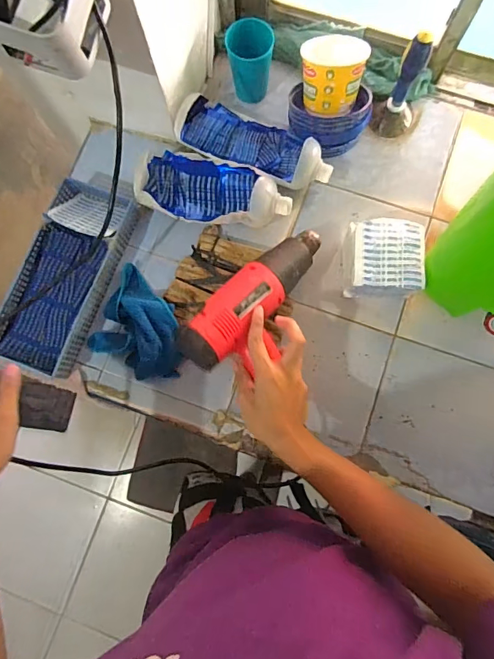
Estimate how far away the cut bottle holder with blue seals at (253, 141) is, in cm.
64.5
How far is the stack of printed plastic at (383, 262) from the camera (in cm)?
60.9
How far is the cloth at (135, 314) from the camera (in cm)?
61.2
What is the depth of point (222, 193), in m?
0.596
